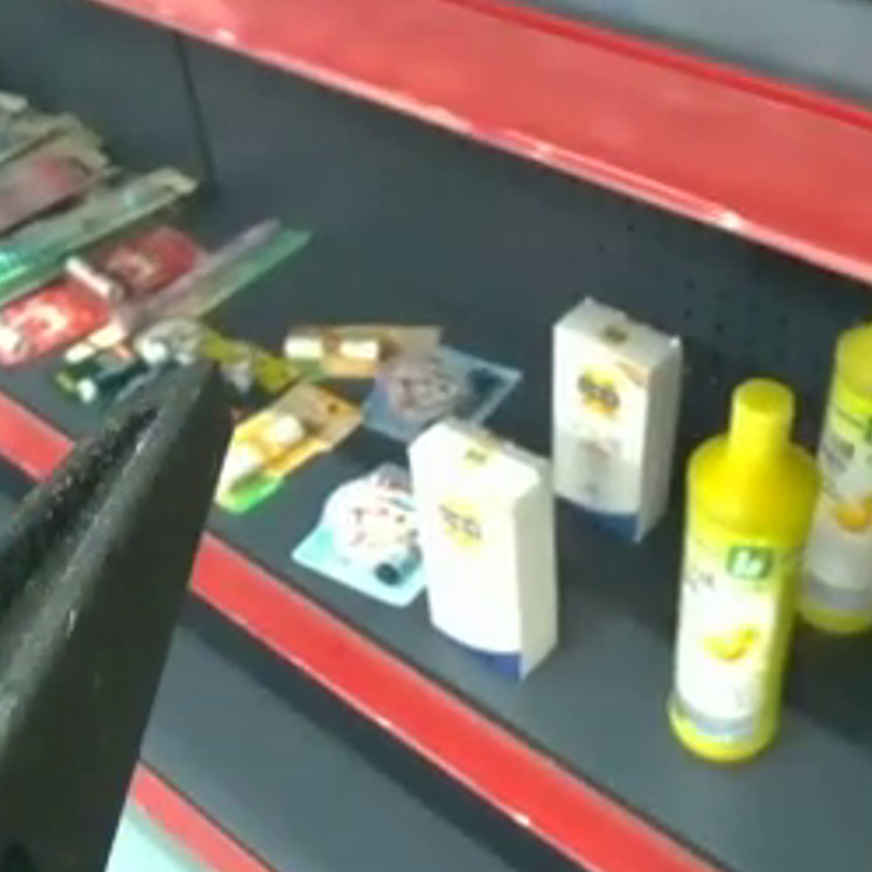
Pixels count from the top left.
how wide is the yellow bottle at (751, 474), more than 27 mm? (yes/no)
Yes.
